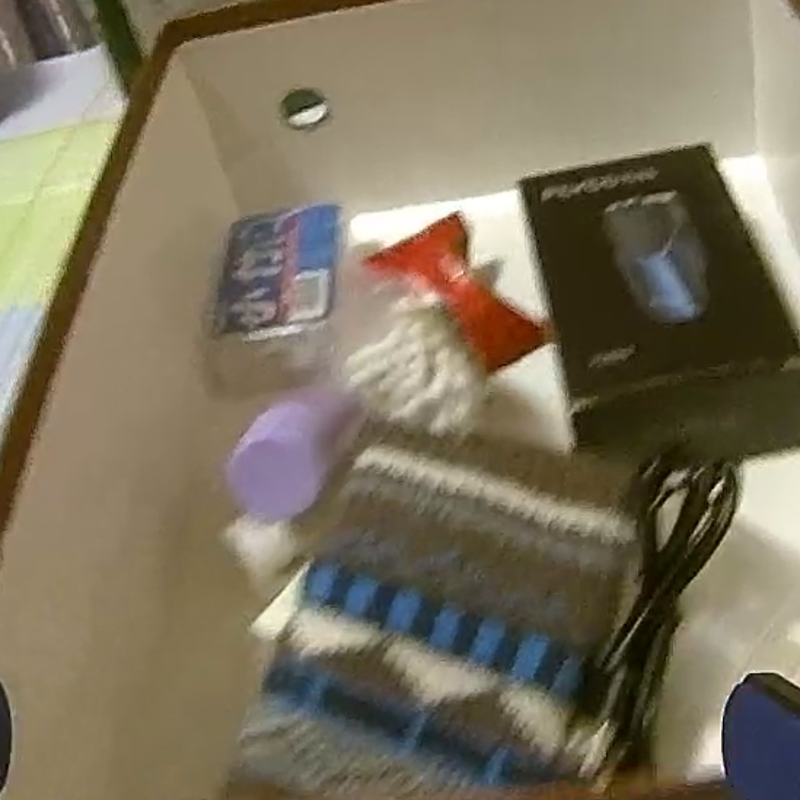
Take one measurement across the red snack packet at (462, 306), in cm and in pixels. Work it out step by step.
Actual span ≈ 6.3 cm
Endpoints: (411, 237), (506, 365)
Span in the image = √((506 - 411)² + (365 - 237)²) = 159 px
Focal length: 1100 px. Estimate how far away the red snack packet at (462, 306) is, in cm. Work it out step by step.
Depth = focal length · actual span / span in the image = 1100 · 6.3 / 159 = 43.6 cm
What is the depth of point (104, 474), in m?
0.321
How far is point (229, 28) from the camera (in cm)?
43.3
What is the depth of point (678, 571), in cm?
28.5
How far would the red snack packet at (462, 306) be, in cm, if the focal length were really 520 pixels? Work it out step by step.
Depth = focal length · actual span / span in the image = 520 · 6.3 / 159 = 20.6 cm
